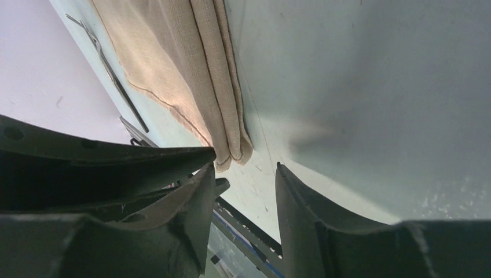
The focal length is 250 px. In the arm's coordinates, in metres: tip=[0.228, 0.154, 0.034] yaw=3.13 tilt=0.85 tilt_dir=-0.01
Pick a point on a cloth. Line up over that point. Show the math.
Cloth: pixel (159, 39)
Going straight down, the gripper lands at: (275, 144)
Error right in the picture ≈ -0.112 m
Error up in the picture ≈ 0.029 m
Picture right, in the arm's axes = (cos(yaw), sin(yaw)) = (cos(3.13), sin(3.13)) = (-1.000, 0.012)
Picture up, in the arm's axes = (-sin(yaw), cos(yaw)) = (-0.012, -1.000)
Move = error right × picture right + error up × picture up = -0.112 × (-1.000, 0.012) + 0.029 × (-0.012, -1.000) = (0.112, -0.030) m
Goal = tip + move = (0.228, 0.154) + (0.112, -0.030) = (0.340, 0.124) m
Length of the move = √(0.112² + (-0.030)²) = 0.116 m
Lined up before the move (within 0.02 m)? 0.116 ≥ 0.02, so no
